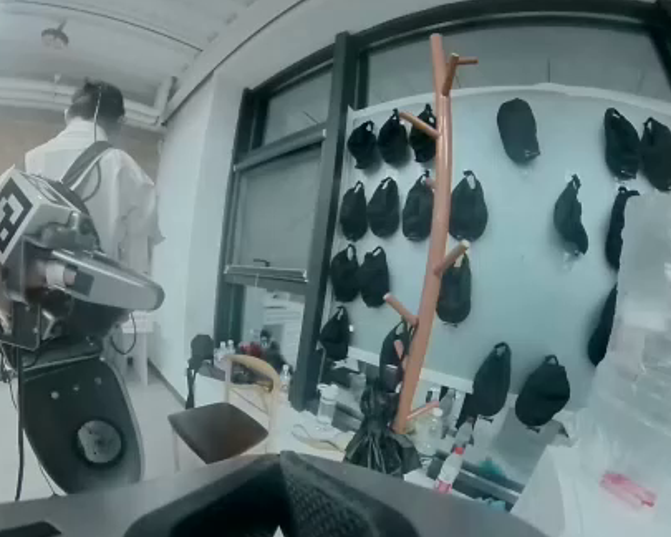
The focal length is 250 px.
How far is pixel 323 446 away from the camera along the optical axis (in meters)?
0.904

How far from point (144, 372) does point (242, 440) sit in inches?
60.42

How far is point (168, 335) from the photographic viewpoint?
1680 millimetres

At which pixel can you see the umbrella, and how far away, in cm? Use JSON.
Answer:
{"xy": [378, 438], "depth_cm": 44.5}

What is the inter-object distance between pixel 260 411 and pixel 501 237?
1.309m

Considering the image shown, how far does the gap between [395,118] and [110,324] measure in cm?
134.8

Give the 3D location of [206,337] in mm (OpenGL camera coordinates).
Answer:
(-887, -453, -1529)

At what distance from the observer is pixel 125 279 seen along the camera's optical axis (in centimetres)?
16.6

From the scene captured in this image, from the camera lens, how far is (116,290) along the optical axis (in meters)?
0.160

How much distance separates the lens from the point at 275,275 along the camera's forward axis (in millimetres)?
1450

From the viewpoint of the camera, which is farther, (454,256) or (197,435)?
(197,435)

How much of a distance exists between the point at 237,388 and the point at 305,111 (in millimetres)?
1884

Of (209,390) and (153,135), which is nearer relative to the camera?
(209,390)

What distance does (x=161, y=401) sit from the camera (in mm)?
1461

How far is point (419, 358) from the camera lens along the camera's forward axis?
0.489 meters

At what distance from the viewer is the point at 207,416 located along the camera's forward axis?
90.0 centimetres

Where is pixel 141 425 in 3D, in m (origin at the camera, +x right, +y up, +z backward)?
(-1.283, -1.007, -1.134)

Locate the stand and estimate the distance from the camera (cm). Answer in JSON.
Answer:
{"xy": [439, 237], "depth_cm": 49.9}

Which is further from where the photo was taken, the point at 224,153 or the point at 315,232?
the point at 224,153
